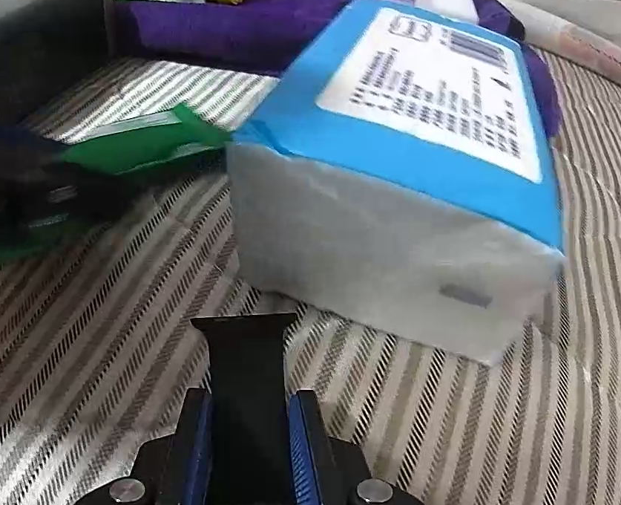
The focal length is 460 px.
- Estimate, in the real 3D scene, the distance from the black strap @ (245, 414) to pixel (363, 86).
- approx 10.0 cm
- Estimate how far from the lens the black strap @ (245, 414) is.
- The camera is 11.8 cm from the black strap @ (245, 414).
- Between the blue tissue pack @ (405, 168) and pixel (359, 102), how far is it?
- The distance is about 2.9 cm.
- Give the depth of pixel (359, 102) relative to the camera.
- 12.2 cm, roughly.
